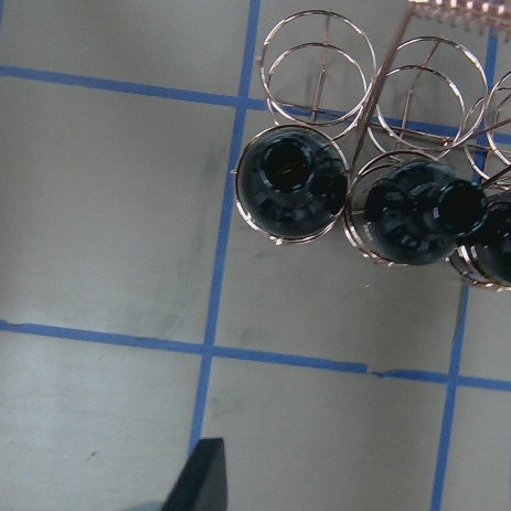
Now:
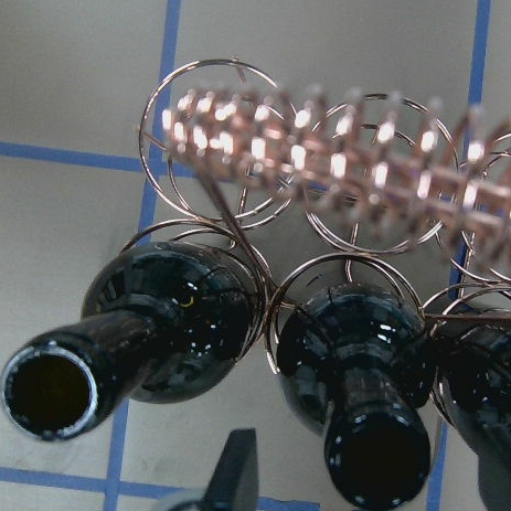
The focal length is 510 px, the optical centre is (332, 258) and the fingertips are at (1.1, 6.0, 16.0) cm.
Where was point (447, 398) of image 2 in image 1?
[477, 248]
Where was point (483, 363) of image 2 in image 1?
[504, 214]
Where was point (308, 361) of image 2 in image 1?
[392, 206]
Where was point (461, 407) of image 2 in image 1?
[491, 247]
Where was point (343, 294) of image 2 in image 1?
[409, 164]
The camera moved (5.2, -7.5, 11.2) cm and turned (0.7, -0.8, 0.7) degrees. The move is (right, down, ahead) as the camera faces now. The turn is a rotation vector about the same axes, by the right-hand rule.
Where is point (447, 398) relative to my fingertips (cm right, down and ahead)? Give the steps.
Same point in image 1: (477, 248)
Lens distortion: small
Without the rotation = (477, 248) rotated by (-0.7, 0.8, -0.7) degrees = (485, 252)
Parallax in y = 252 - 398 = -146 px
Pixels from centre = 252 - 258 = -6 px
Depth = (focal length × move down - pixels from centre × move ahead) / parallax = (510 × (-7.5) - (-6) × 11.2) / (-146) = (-3825 - (-67.2)) / (-146) = -3757.8 / (-146) = 25.7 cm
Right of the camera = (x - centre x) × depth / focal length = (447 - 332) × 25.7 / 510 = 5.8 cm
Down from the camera = (y - centre y) × depth / focal length = (398 - 258) × 25.7 / 510 = 7.1 cm
From the fingertips = (right, down, depth) - fingertips = (5.8, 7.1, 25.7) - (1.1, 6.0, 16.0) = (4.7, 1.1, 9.7) cm
Between the fingers? no
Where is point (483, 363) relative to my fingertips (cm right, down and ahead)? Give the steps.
Same point in image 1: (504, 214)
Lens distortion: small
Without the rotation = (504, 214) rotated by (-0.7, 0.8, -0.7) degrees = (511, 218)
Parallax in y = 218 - 363 = -145 px
Pixels from centre = 218 - 258 = -40 px
Depth = (focal length × move down - pixels from centre × move ahead) / parallax = (510 × (-7.5) - (-40) × 11.2) / (-145) = (-3825 - (-448)) / (-145) = -3377 / (-145) = 23.3 cm
Right of the camera = (x - centre x) × depth / focal length = (483 - 332) × 23.3 / 510 = 6.9 cm
Down from the camera = (y - centre y) × depth / focal length = (363 - 258) × 23.3 / 510 = 4.8 cm
From the fingertips = (right, down, depth) - fingertips = (6.9, 4.8, 23.3) - (1.1, 6.0, 16.0) = (5.8, -1.2, 7.3) cm
Between the fingers? no
